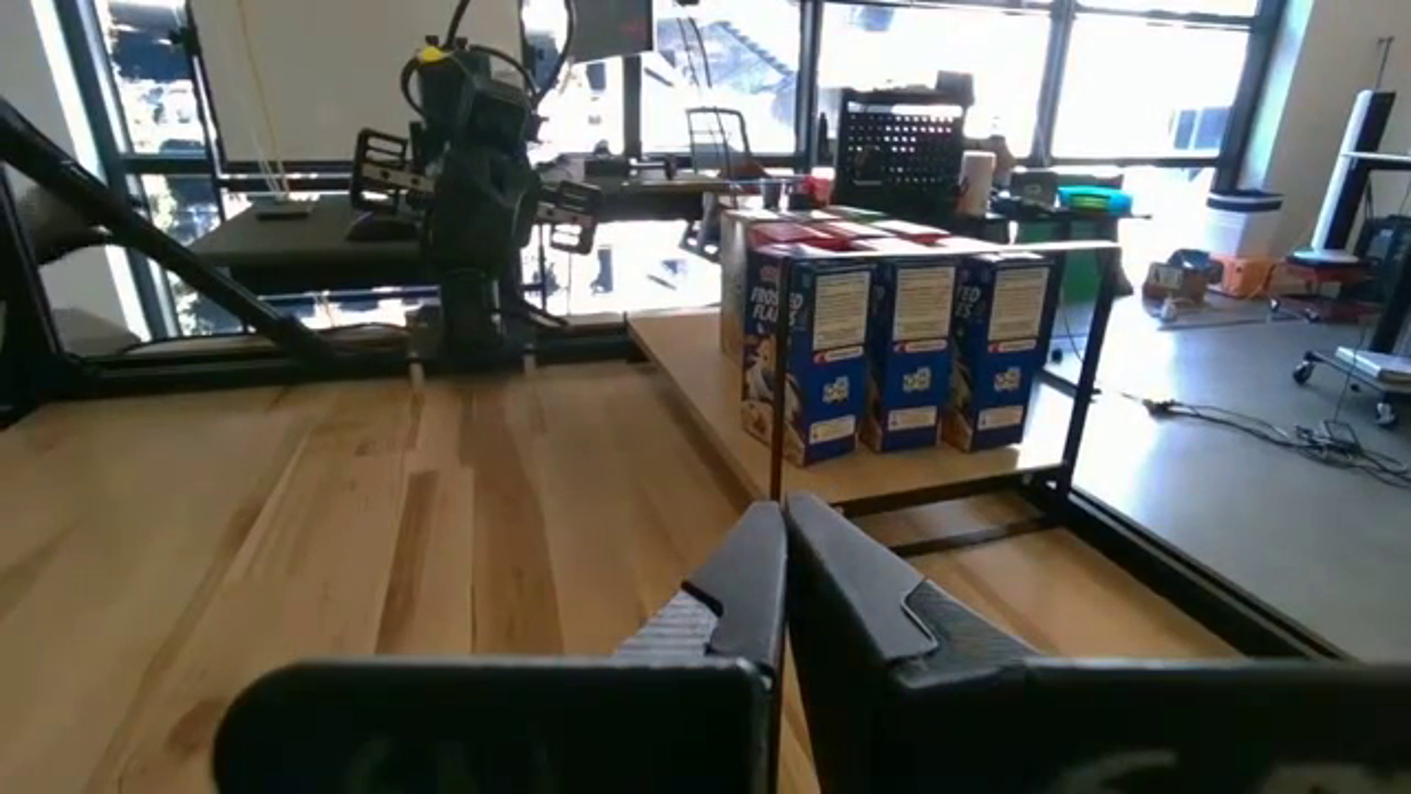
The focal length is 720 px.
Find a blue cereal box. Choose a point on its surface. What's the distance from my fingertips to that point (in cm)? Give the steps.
Where the fingertips would meet: pixel (788, 518), depth ≈ 10.9 cm
Blue cereal box: pixel (913, 279), depth ≈ 40.9 cm
Forward = object depth - fingertip depth = 40.9 - 10.9 = 30.0 cm
Right of the fingertips ≈ 10.1 cm
Down from the fingertips ≈ -8.6 cm
Straight-line distance = √(forward² + right² + down²) = √(30.0² + 10.1² + (-8.6)²) = 32.8 cm
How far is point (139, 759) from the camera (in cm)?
28.0
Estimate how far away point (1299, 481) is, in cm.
228.5
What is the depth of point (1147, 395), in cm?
297.2
